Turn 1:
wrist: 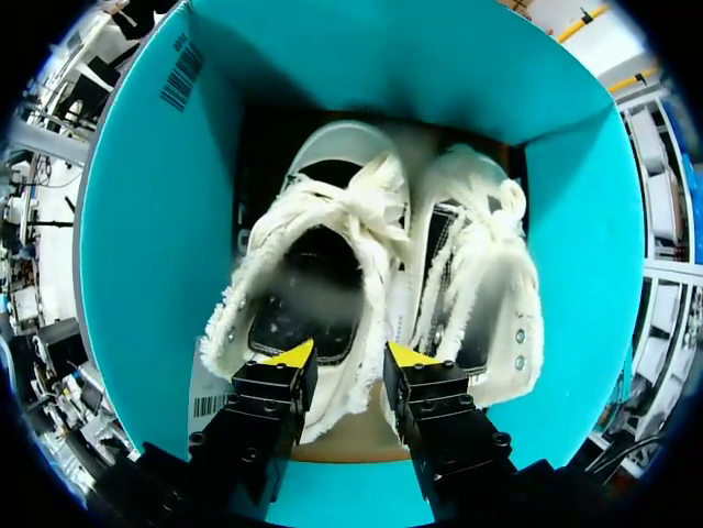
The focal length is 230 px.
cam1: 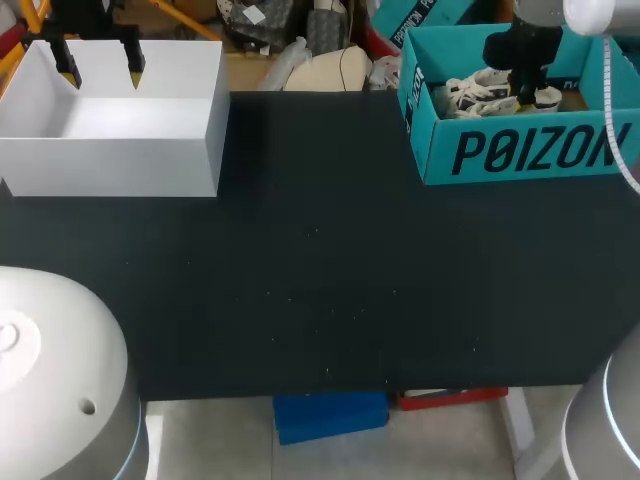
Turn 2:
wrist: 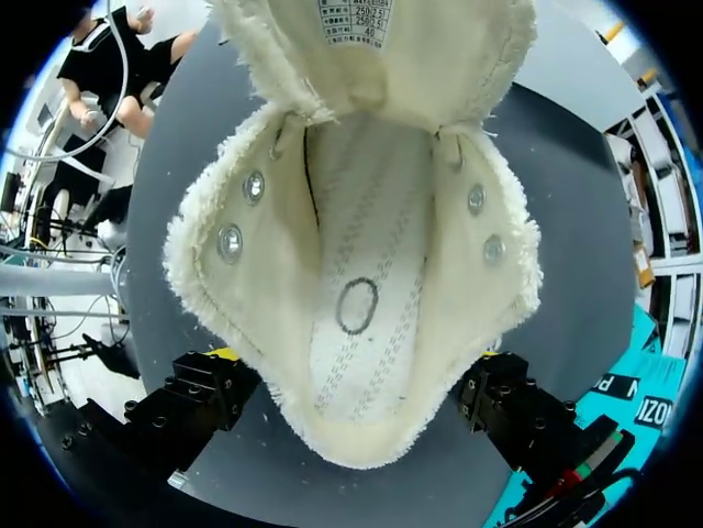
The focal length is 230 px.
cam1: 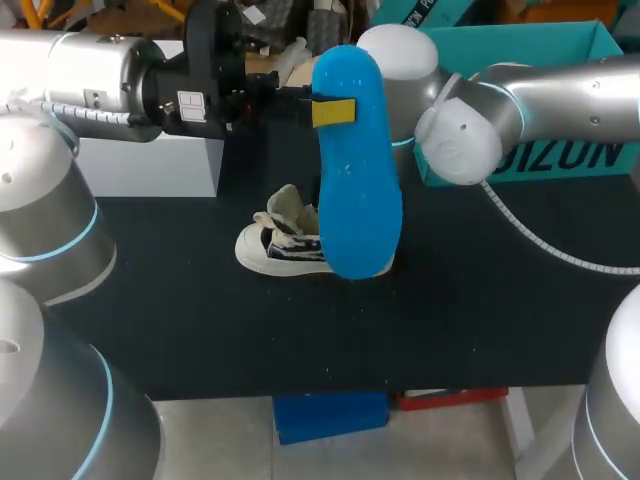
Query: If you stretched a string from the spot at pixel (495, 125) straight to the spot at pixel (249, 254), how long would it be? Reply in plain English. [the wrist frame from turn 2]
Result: Measured in 3D, the distance from the spot at pixel (495, 125) to the spot at pixel (249, 254) is 22.0 cm.
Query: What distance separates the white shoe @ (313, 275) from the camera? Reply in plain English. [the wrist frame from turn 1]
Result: The range from the camera to the white shoe @ (313, 275) is 13.0 cm.
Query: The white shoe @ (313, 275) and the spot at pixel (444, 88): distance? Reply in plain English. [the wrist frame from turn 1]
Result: Between the white shoe @ (313, 275) and the spot at pixel (444, 88), the distance is 16.2 cm.
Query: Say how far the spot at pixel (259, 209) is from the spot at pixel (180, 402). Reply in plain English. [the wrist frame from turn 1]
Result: Measured point to point, the spot at pixel (259, 209) and the spot at pixel (180, 402) are 15.8 cm apart.
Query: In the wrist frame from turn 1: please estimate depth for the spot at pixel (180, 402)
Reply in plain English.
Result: From the look of it, the spot at pixel (180, 402) is 8.6 cm from the camera.
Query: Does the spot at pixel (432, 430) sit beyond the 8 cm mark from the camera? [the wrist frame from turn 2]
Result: yes
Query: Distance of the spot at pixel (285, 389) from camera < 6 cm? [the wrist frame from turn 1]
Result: no
